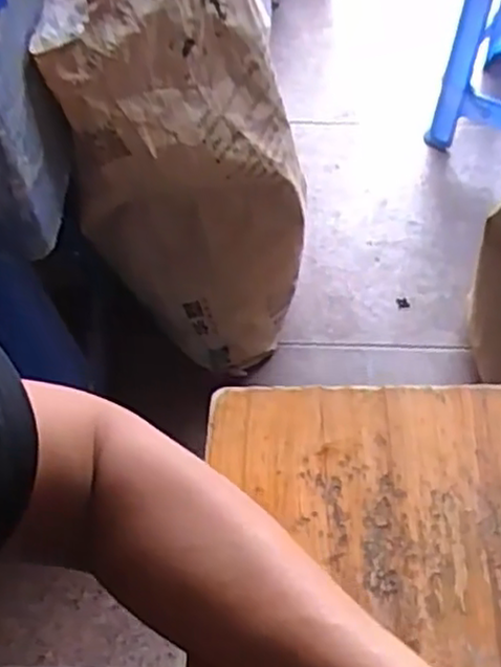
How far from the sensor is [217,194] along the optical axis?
3.642 feet

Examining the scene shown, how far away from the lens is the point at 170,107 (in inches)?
37.88

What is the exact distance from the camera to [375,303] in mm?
1403

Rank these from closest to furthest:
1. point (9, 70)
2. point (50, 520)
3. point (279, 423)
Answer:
point (50, 520), point (279, 423), point (9, 70)

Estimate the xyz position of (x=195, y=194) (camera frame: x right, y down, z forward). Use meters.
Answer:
(-0.072, -0.186, 1.098)

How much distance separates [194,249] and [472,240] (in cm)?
59.2

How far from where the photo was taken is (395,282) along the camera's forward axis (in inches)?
56.40

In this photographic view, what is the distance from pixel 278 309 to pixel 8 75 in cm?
61.8

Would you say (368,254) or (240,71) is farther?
(368,254)

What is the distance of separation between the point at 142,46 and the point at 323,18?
104.5 cm

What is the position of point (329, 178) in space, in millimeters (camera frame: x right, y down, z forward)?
(169, -309, 1604)

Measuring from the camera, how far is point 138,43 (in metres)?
0.903

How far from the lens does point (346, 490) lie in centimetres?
35.8

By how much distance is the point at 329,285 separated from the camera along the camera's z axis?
144.7cm

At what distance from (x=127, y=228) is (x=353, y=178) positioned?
2.160 feet

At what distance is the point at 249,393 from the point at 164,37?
2.098 ft

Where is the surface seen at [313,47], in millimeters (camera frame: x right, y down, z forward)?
(155, -639, 1849)

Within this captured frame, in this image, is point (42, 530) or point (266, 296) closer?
point (42, 530)

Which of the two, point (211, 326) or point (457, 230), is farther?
point (457, 230)

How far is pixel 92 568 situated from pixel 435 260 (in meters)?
1.262

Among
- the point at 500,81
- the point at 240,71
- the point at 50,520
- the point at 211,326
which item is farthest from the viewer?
the point at 500,81

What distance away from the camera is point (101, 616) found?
41.76 inches

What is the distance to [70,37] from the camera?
85.3 centimetres
